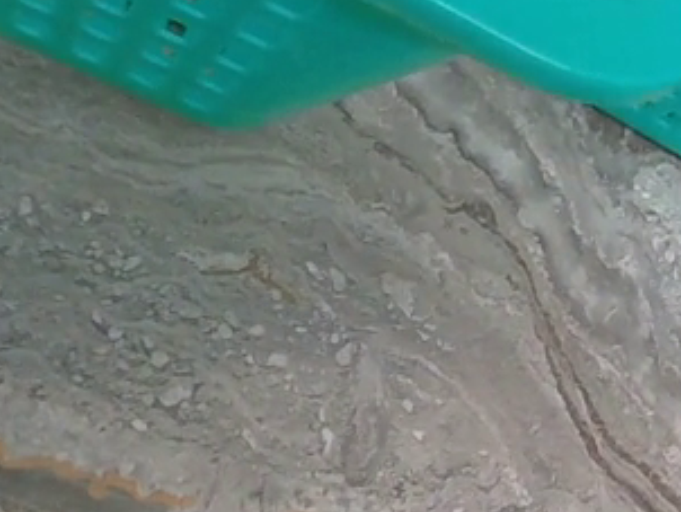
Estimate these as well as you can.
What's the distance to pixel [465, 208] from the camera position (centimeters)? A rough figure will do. 22 centimeters
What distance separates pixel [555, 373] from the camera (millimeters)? 216 millimeters
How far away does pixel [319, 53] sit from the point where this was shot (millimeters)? 138 millimeters
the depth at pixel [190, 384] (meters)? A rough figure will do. 0.18 meters
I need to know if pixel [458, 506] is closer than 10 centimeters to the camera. no
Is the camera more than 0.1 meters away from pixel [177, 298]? yes
